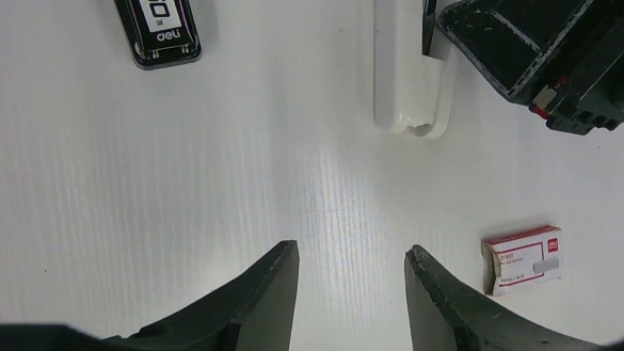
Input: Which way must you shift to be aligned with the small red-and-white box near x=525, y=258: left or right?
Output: Right.
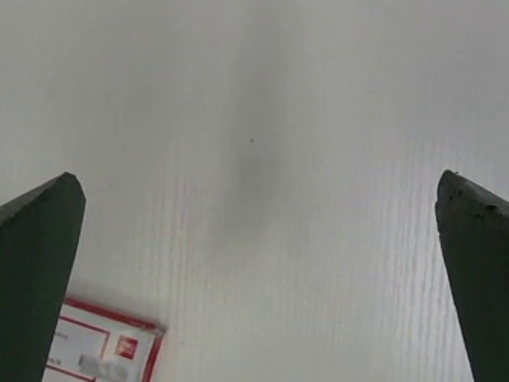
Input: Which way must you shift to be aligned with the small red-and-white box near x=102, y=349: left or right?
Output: Left.
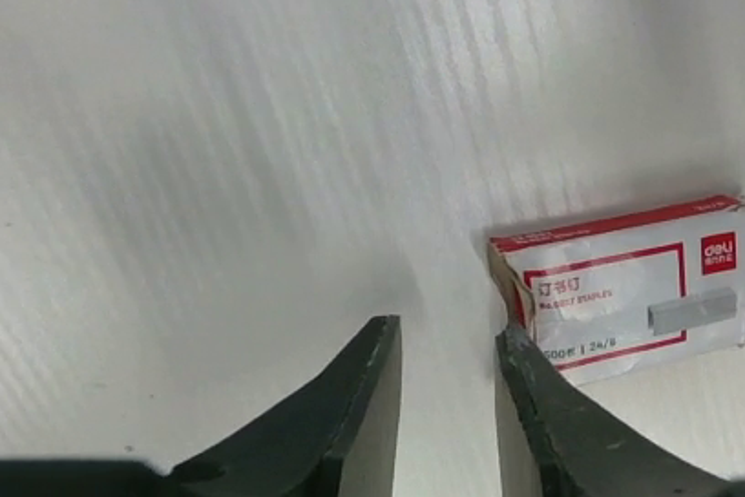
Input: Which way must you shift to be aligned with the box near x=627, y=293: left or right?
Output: Right.
